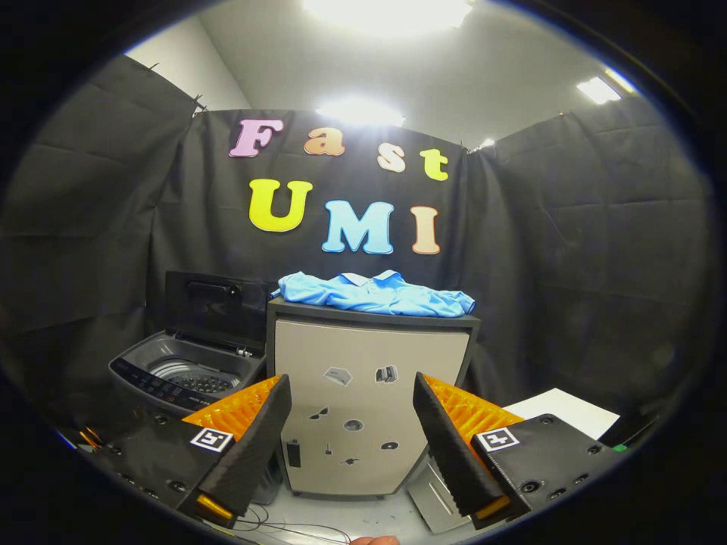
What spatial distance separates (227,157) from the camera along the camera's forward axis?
1.049 meters

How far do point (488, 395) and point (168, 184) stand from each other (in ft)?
6.560

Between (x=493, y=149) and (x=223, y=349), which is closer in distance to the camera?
(x=223, y=349)

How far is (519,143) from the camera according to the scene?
0.974 meters

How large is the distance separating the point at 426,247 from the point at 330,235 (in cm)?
50.0

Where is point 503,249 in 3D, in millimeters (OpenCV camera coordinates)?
(703, -139, 1100)

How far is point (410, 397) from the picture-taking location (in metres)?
0.424

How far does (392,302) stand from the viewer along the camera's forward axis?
0.449m

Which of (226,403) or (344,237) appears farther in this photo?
(344,237)

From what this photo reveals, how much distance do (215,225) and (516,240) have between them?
1470mm

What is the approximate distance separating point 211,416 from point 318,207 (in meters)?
1.225

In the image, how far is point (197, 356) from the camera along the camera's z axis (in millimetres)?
585

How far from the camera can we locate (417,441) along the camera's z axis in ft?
1.445

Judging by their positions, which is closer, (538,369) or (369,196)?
(538,369)

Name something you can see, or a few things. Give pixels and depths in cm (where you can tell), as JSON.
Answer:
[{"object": "cabinet", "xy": [369, 364], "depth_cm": 41.4}, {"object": "shirt", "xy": [375, 294]}, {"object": "open washer", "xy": [191, 372], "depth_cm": 56.9}]

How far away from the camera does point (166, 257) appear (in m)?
0.904

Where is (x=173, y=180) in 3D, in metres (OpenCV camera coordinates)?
(-0.964, -0.556, 0.902)

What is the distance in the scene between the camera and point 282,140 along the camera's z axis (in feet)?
3.752
